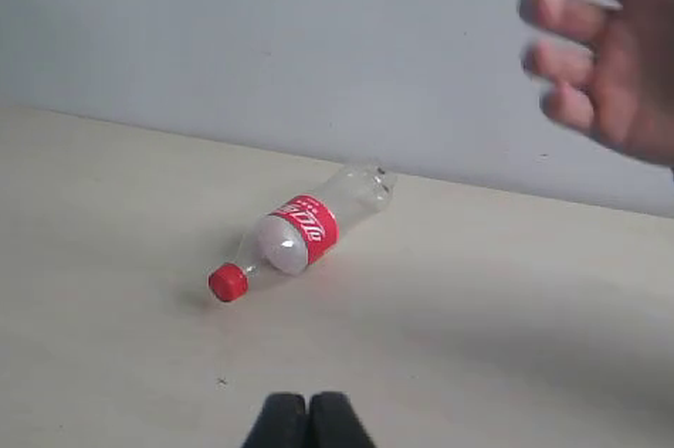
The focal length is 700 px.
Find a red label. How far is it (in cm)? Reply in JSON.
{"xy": [307, 213], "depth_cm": 64.4}
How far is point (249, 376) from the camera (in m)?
0.552
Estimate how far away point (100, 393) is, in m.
0.546
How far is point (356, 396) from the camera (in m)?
0.529
